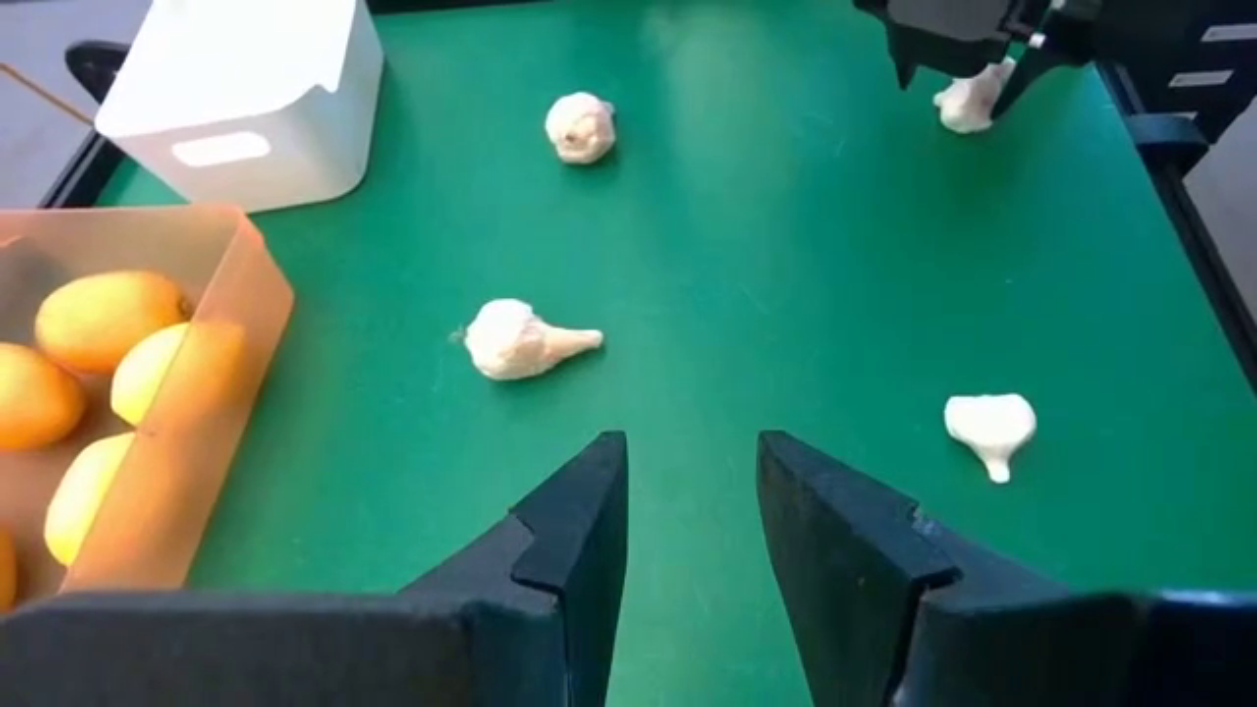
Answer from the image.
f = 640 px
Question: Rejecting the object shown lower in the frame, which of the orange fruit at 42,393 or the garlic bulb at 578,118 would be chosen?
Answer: the garlic bulb

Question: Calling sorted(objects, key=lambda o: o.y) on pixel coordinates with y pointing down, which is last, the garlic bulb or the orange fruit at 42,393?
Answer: the orange fruit

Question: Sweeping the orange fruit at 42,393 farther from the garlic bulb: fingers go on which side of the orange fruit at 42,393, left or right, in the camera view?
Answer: right

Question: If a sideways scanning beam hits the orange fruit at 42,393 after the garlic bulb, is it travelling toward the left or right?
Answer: left

